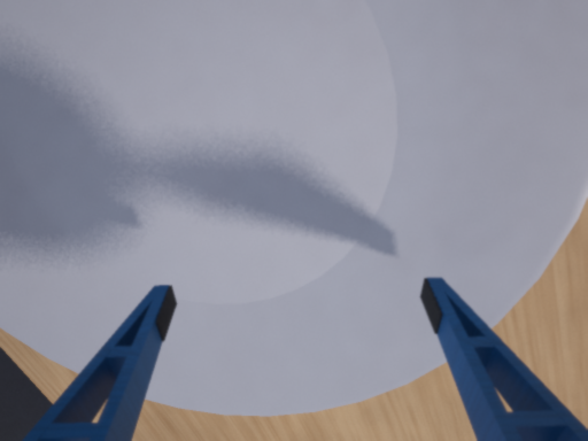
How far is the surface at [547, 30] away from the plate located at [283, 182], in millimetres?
89 mm

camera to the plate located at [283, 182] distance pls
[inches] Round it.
5 in

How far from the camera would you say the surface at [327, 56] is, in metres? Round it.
0.12 m

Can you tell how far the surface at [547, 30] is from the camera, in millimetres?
97 mm

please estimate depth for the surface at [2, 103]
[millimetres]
140 mm

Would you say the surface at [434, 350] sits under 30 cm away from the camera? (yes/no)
yes

